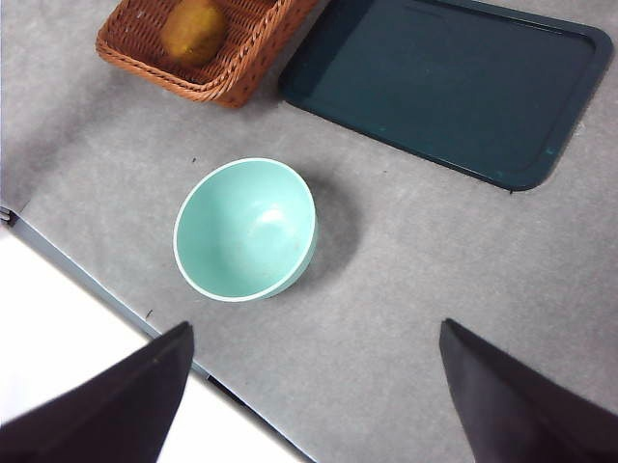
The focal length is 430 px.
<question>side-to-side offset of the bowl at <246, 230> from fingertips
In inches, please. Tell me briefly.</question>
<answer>My estimate is 2.5 inches left.</answer>
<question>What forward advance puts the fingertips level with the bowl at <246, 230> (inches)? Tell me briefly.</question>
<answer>Estimated 10.3 inches.</answer>
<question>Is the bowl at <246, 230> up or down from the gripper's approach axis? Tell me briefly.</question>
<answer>Move down.</answer>
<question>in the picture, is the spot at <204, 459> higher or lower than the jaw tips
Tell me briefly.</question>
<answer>In the picture, the spot at <204, 459> appears lower than the jaw tips.</answer>
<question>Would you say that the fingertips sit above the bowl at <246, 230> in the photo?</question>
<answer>No.</answer>
